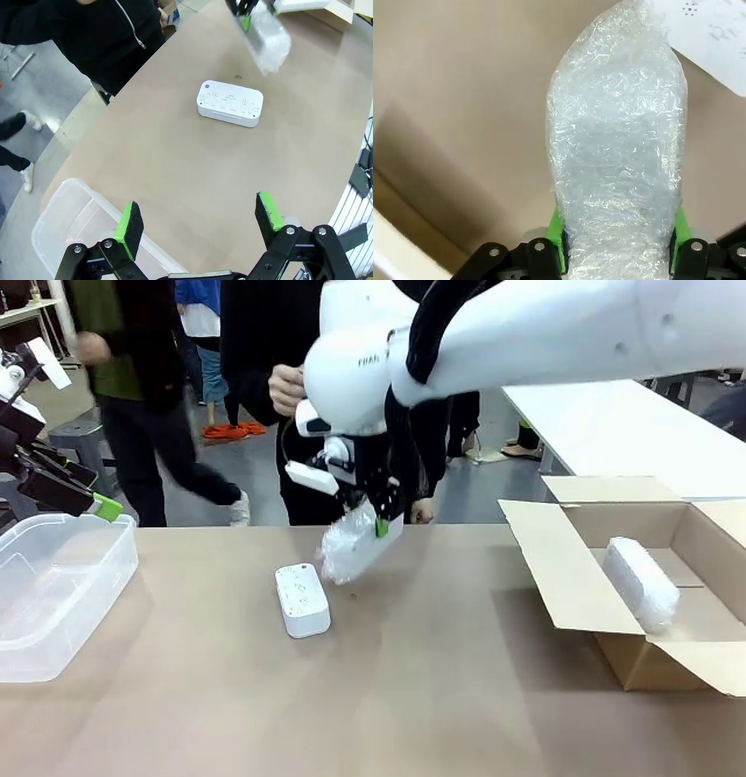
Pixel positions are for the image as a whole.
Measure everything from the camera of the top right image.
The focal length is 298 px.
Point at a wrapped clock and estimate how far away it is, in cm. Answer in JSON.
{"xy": [618, 167], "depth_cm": 11.6}
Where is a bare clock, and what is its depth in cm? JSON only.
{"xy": [719, 28], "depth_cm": 22.8}
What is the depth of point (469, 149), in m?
0.343
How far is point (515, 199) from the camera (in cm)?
37.4
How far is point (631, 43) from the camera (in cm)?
11.3
